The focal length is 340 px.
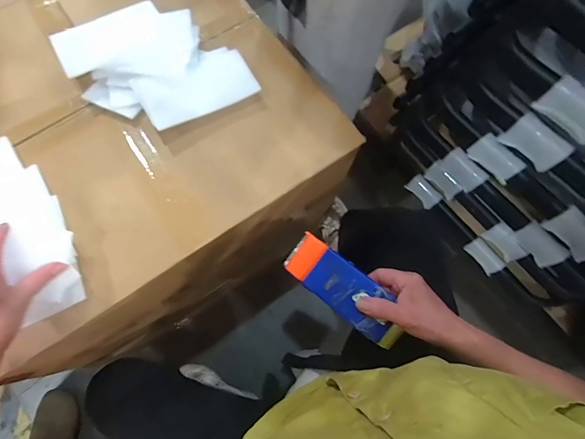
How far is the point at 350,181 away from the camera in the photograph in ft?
3.456

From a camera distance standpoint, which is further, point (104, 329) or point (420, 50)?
point (420, 50)

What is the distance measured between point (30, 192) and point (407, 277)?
467 millimetres

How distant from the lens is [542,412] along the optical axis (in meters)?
0.247

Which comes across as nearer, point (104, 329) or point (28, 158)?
point (28, 158)

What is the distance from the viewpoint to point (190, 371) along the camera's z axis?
820 millimetres

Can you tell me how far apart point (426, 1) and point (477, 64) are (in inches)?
17.85

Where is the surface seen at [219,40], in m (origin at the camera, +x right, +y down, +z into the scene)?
(-0.107, -0.258, 0.482)

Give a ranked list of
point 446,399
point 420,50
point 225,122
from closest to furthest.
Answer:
point 446,399 → point 225,122 → point 420,50

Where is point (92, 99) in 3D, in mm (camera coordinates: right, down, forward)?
(-269, -161, 437)

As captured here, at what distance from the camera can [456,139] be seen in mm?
673

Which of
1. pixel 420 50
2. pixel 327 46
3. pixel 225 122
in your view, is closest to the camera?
pixel 225 122

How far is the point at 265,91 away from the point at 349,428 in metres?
0.401

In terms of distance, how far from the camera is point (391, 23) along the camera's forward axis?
55.3cm

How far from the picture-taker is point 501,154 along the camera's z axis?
2.018 ft

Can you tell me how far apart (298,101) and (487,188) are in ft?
1.457

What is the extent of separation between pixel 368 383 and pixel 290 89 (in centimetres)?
37.3

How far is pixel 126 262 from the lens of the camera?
1.273 ft

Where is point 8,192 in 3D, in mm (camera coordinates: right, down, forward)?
(-343, -33, 385)

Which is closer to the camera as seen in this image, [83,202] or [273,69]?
[83,202]

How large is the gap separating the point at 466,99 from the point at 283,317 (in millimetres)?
634

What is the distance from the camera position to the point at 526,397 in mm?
263

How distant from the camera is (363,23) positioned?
499 millimetres
